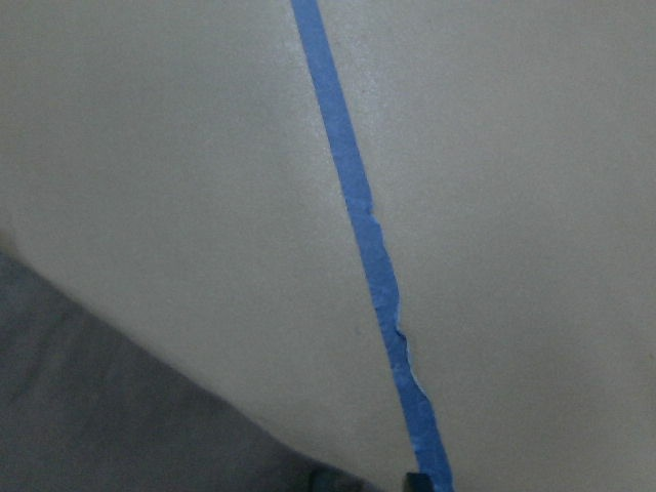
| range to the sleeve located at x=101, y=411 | 165 mm |
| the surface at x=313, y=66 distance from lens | 189 mm |
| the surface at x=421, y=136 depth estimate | 180 mm |
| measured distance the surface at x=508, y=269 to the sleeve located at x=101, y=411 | 152 mm |
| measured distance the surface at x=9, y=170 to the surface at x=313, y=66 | 126 mm |
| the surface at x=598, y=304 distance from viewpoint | 165 mm |
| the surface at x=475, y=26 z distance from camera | 189 mm |
